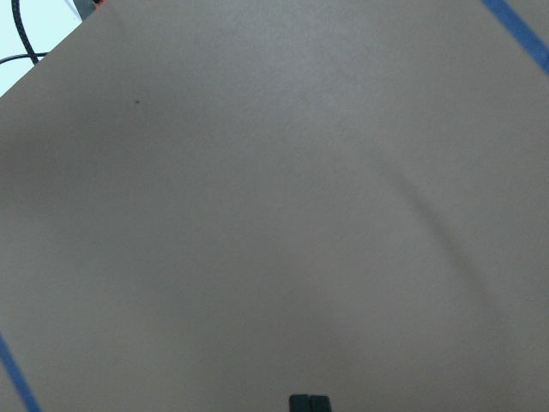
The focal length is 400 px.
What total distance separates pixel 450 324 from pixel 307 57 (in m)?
0.187

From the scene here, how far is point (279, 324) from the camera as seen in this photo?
0.817ft

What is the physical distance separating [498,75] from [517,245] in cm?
10.0

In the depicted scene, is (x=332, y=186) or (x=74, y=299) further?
(x=74, y=299)

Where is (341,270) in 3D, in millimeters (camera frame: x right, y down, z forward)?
(41, 41, 244)

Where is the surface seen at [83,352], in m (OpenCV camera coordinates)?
(-0.133, 0.102, 0.274)

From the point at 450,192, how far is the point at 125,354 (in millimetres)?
234

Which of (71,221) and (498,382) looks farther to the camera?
(71,221)

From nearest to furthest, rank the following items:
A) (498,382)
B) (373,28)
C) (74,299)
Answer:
(498,382), (373,28), (74,299)

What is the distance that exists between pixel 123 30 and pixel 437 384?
12.33 inches

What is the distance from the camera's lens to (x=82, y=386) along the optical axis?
0.272 meters

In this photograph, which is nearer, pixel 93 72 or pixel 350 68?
pixel 350 68

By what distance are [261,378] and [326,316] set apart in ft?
0.187

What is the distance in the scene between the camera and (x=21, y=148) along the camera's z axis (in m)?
0.297

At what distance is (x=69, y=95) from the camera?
29.2 cm

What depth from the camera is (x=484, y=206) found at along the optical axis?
231mm

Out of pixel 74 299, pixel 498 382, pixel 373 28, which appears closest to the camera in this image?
pixel 498 382

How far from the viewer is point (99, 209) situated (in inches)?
11.03

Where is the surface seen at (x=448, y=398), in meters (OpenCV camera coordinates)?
(0.099, 0.112, 0.228)

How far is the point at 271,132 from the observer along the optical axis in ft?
0.853

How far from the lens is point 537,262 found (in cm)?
22.3

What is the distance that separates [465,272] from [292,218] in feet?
0.350

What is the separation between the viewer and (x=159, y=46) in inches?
11.04
